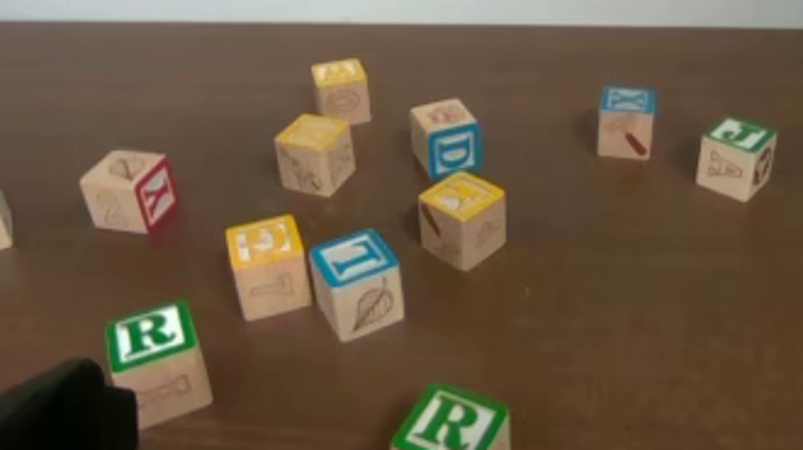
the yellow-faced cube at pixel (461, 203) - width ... 3.9 centimeters
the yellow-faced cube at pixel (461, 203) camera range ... 36.9 centimeters
